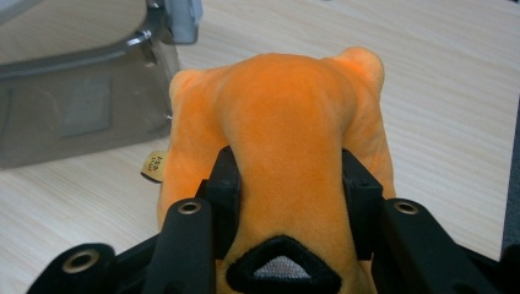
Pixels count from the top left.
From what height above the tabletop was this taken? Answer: around 0.238 meters
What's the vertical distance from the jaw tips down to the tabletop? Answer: around 0.132 meters
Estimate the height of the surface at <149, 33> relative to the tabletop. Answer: around 0.089 meters
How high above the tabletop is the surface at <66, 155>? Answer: around 0.000 meters
